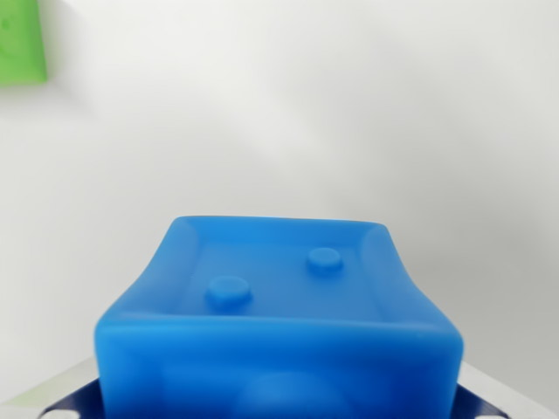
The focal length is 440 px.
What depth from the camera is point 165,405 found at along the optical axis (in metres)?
0.073

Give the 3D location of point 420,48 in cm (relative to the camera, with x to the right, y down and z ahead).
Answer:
(7.5, -9.1, 24.8)

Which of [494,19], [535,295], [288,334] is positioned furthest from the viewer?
[535,295]

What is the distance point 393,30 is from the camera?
0.804ft

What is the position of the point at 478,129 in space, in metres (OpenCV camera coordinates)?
(0.112, -0.048, 0.261)

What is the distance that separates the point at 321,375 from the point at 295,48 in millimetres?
213

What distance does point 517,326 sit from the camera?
0.977 ft

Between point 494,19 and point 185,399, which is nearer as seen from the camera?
point 185,399

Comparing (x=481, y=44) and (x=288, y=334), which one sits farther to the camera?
(x=481, y=44)

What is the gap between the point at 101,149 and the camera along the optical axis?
0.264 m

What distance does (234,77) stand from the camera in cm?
25.2

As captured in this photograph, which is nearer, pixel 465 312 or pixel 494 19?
pixel 494 19

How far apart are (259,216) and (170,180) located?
0.191 feet

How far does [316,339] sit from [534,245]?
0.859ft

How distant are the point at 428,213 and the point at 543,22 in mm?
122

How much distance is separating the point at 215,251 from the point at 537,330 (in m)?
0.283

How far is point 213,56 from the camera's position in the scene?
0.816 feet

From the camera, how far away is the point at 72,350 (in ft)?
0.993

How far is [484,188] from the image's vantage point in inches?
10.67

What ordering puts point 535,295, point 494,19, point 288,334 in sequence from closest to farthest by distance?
1. point 288,334
2. point 494,19
3. point 535,295

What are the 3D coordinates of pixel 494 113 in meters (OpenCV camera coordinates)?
(0.121, -0.057, 0.258)

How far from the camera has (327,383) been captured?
0.230 feet
